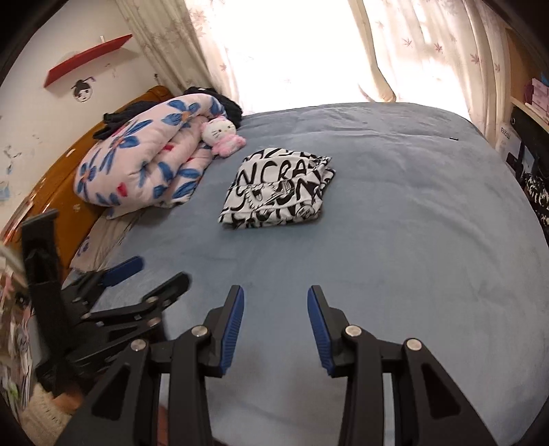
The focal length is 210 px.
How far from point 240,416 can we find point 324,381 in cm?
16.2

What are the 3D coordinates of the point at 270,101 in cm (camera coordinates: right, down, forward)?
(-2.7, -84.5, 111.4)

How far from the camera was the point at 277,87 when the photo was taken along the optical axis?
103.1 centimetres

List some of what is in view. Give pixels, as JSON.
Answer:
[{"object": "wooden headboard", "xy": [68, 192]}]

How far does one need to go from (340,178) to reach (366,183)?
80 mm

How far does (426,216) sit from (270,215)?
15.38 inches

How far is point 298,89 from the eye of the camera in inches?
39.86

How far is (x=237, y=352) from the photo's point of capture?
35.2cm

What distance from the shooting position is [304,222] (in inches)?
20.48

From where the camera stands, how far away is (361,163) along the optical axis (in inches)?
23.50

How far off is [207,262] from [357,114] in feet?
3.034

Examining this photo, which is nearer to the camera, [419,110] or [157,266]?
[157,266]

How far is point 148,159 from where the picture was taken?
0.613 m

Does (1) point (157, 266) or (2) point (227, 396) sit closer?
(2) point (227, 396)

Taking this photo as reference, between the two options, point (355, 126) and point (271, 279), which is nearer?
point (271, 279)

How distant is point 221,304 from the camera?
17.28 inches

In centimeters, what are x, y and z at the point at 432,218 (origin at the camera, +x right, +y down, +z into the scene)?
(37.9, -4.7, 40.3)

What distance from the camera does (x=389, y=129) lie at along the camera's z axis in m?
0.686
